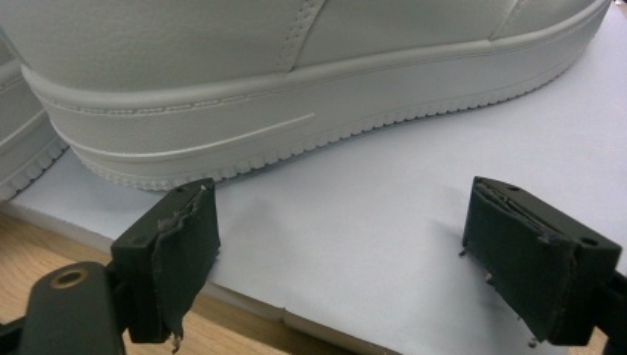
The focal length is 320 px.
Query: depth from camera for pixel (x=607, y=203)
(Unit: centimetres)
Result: 11.5 centimetres
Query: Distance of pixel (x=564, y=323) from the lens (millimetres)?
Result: 63 millimetres
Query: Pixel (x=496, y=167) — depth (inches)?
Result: 5.0 inches
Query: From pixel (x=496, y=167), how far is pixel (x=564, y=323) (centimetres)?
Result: 7.5 centimetres
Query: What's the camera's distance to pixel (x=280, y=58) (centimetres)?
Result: 9.1 centimetres
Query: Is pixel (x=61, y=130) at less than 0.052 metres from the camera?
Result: no
